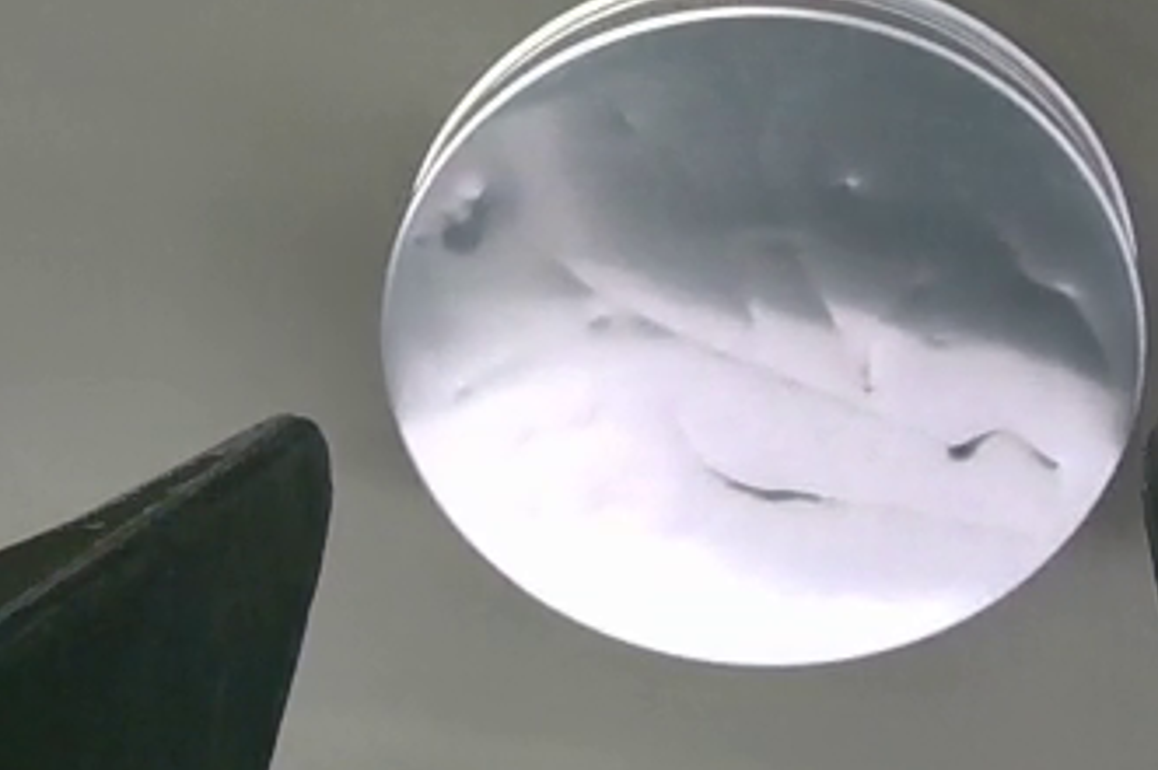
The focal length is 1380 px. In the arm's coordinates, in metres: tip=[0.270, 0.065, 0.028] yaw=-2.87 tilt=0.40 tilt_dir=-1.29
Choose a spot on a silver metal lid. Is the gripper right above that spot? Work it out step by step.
Silver metal lid: at (771, 323)
Where the gripper would land: (732, 422)
Gap right in the picture ~ 0.003 m
Gap up in the picture ~ 0.013 m
Picture right, in the arm's axes = (cos(yaw), sin(yaw)) = (cos(-2.87), sin(-2.87)) = (-0.963, -0.268)
Picture up, in the arm's axes = (-sin(yaw), cos(yaw)) = (0.268, -0.963)
Move = gap right * picture right + gap up * picture up = 0.003 * (-0.963, -0.268) + 0.013 * (0.268, -0.963) = (0.001, -0.013) m
Target = tip + move = (0.270, 0.065) + (0.001, -0.013) = (0.271, 0.052) m
Distance to move = sqrt(0.001**2 + (-0.013)**2) = 0.013 m
Lined up (within 0.02 m)? 0.013 < 0.02, so yes
